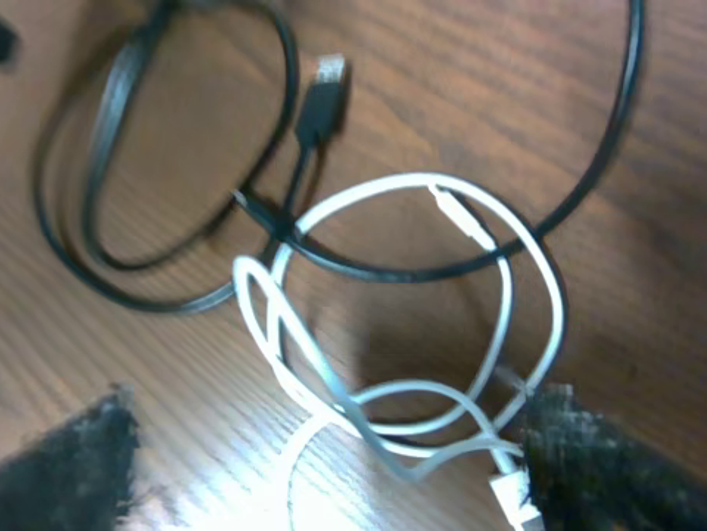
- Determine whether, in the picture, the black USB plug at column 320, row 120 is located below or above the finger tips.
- Above.
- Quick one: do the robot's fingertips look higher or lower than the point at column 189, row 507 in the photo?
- Higher.
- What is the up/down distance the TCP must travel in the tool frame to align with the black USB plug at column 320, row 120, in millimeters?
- 43 mm up.
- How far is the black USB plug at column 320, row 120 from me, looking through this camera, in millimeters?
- Around 194 mm.
